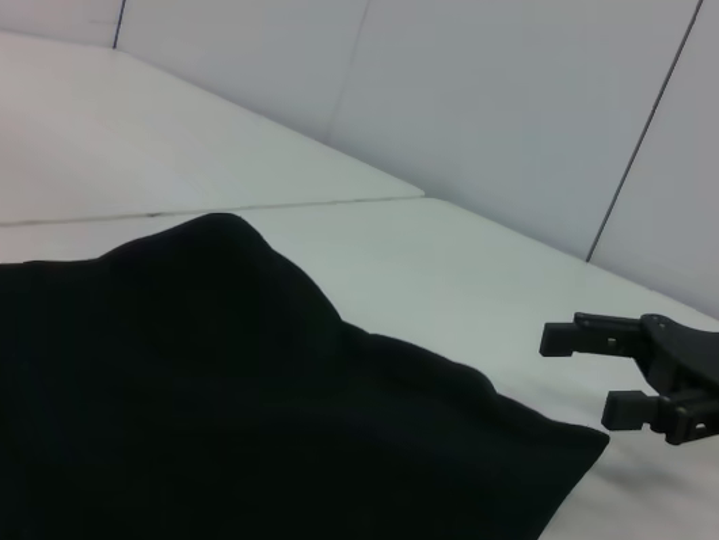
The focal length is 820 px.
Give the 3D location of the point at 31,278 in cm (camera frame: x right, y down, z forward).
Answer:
(-16.7, 0.5, 42.1)

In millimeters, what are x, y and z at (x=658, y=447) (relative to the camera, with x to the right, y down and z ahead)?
(172, 102, 484)

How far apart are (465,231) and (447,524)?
52.0 centimetres

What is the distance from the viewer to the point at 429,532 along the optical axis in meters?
0.330

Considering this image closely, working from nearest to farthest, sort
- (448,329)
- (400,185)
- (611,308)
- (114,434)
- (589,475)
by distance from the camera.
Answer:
(114,434) → (589,475) → (448,329) → (611,308) → (400,185)

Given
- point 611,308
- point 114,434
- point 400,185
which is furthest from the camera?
point 400,185

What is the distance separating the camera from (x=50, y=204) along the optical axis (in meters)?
0.543

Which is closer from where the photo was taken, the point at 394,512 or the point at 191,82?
the point at 394,512

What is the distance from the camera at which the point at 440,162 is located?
0.949 meters

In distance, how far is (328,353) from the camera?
443mm

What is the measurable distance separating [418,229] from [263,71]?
0.379 m

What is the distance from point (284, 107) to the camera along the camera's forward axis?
1034mm

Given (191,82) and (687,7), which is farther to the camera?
(191,82)

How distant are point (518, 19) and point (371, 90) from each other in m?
0.187

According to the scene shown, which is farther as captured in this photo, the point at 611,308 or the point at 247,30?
the point at 247,30

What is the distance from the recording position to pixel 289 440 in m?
0.355

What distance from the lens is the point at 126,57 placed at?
3.691 ft

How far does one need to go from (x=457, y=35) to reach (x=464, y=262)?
319 mm

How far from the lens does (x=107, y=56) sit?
1.094 metres

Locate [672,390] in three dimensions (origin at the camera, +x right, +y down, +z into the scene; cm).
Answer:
(15.9, 6.1, 42.9)

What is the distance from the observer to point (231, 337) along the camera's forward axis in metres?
0.418

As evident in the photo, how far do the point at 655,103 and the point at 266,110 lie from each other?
0.464 metres

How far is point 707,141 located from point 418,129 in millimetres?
304
